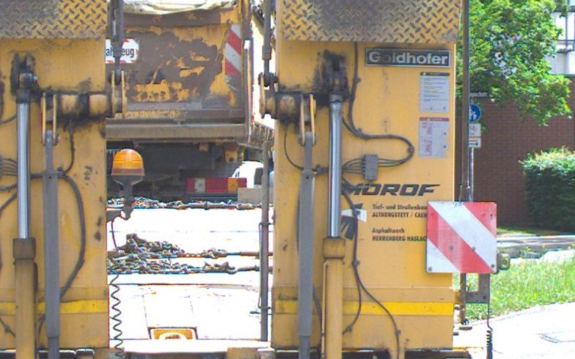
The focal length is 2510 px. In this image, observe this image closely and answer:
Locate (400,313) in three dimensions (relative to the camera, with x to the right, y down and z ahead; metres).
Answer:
(0.45, 0.53, 9.87)

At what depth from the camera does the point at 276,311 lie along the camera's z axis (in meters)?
10.7

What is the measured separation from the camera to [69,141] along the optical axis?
9643 mm

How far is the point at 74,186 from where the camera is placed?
9.58 metres

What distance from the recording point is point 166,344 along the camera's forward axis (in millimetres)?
10164

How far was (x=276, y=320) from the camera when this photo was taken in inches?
415

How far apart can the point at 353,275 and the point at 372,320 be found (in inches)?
9.5

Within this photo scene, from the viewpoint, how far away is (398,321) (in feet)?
32.4

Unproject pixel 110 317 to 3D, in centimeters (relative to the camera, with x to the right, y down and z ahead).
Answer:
(-69, 53, 979)

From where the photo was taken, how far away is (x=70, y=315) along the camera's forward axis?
966 centimetres

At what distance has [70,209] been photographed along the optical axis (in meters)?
9.57

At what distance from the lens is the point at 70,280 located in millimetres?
9606

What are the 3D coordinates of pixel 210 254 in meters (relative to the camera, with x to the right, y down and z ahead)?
(-0.45, 0.44, 14.73)
